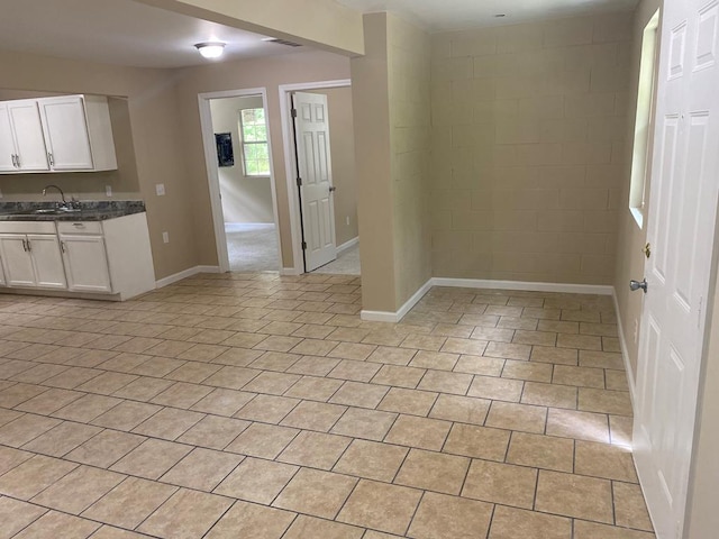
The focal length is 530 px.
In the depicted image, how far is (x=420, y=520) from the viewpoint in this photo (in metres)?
2.17

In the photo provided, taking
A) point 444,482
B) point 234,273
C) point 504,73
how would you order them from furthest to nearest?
point 234,273, point 504,73, point 444,482

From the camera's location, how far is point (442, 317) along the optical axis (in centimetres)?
455

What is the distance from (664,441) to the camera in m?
1.89

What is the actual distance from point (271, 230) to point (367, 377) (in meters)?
6.36

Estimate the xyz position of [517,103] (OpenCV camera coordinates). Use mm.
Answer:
(1430, -1501, 4820)

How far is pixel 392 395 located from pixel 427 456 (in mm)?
654

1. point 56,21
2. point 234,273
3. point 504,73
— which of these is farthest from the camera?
point 234,273

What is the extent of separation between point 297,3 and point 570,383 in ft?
9.14

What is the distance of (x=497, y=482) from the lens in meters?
2.38

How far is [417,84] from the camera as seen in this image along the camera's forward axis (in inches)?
184

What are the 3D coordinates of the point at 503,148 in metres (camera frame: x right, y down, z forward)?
(1.35, -1.13, 4.96)

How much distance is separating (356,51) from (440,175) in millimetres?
1668

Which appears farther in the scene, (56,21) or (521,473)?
(56,21)

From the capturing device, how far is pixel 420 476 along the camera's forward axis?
244 cm

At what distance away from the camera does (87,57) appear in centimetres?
489

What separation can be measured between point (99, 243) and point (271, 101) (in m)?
2.32

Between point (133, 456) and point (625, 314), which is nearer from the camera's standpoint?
point (133, 456)

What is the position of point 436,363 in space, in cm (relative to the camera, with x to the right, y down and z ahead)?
(53, 64, 364)

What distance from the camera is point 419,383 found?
336 centimetres

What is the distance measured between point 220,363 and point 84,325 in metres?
1.83

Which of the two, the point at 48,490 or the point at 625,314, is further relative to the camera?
the point at 625,314

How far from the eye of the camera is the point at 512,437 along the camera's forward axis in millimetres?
2721
